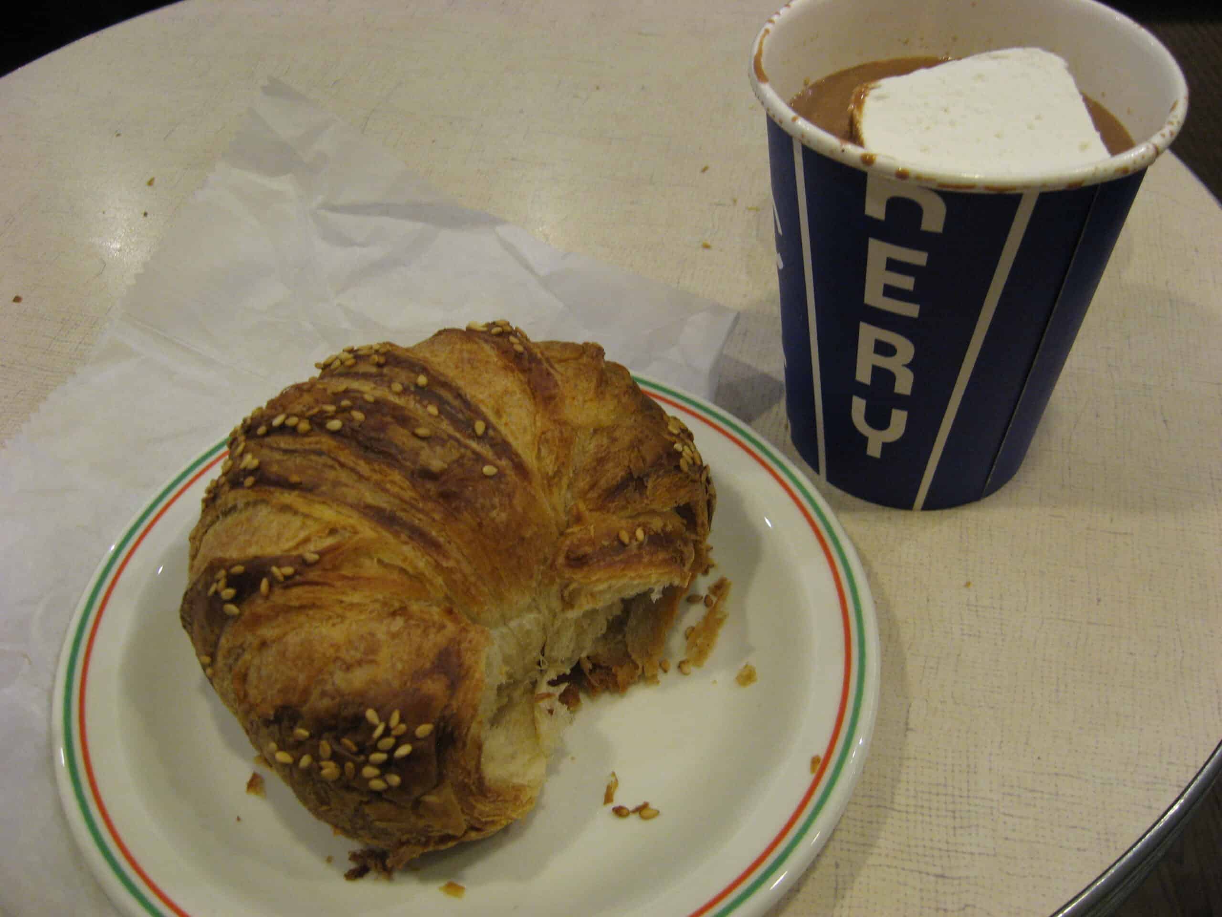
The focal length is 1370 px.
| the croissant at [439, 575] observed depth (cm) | 28 |
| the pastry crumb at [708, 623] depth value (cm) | 32 |
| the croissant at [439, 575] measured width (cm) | 11 |
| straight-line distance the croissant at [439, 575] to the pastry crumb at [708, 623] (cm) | 7 |
